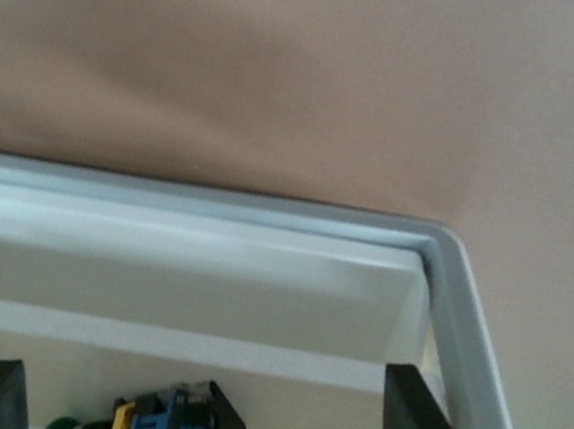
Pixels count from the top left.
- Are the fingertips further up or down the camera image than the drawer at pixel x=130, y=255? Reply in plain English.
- The fingertips are further down in the camera image.
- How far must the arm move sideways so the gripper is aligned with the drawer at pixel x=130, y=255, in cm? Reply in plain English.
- The horizontal offset in the image from the tool tip to the drawer at pixel x=130, y=255 is 4.3 centimeters to the left.
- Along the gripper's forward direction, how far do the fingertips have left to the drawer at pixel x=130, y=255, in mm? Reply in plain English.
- The fingertips would draw level with the drawer at pixel x=130, y=255 after a forward move of 125 millimeters.
